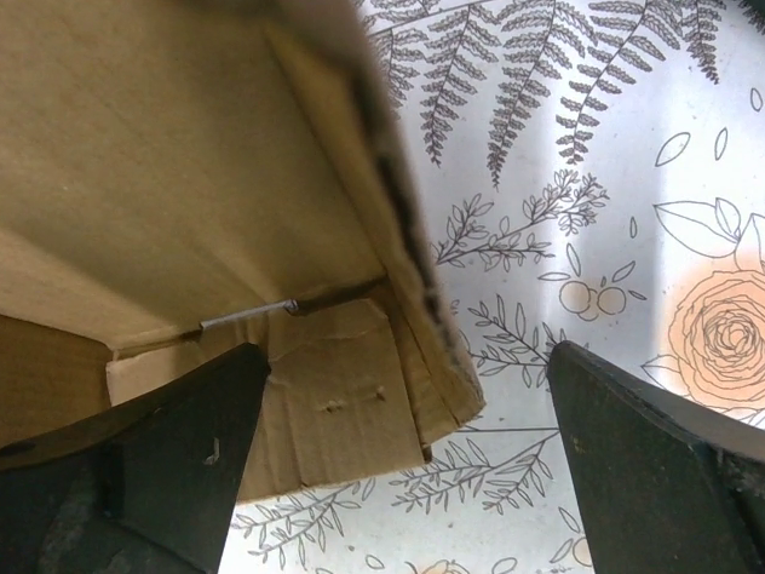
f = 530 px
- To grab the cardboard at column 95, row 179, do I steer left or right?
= left
